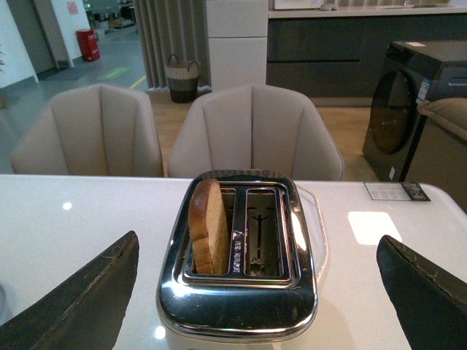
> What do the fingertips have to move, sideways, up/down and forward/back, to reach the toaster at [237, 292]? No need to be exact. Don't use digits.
Five millimetres to the left, one hundred fifty-four millimetres down and one hundred one millimetres forward.
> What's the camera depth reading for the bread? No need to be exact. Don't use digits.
Two hundred ninety-six millimetres.
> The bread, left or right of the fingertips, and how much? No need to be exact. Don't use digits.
Thirty-four millimetres to the left.
